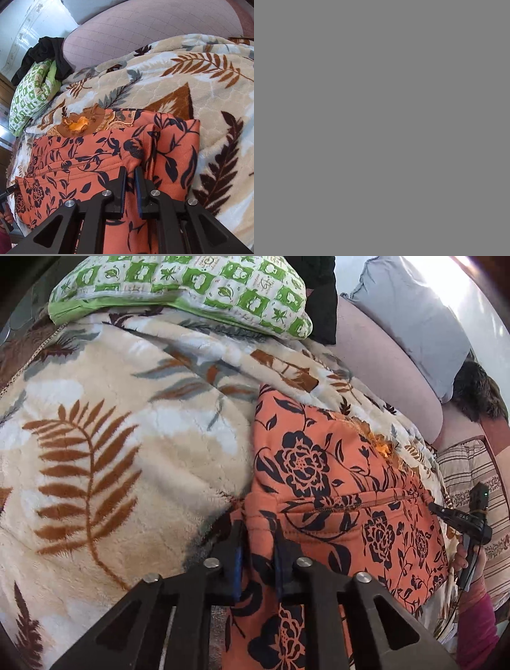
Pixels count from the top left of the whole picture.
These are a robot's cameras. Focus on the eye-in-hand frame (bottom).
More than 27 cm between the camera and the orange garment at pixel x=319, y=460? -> No.
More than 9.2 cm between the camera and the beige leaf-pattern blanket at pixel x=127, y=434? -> Yes.
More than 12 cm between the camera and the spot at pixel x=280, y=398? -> Yes.
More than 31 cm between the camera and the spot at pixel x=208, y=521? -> No.
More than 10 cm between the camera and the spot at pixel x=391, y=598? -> No.
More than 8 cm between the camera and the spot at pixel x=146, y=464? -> Yes.
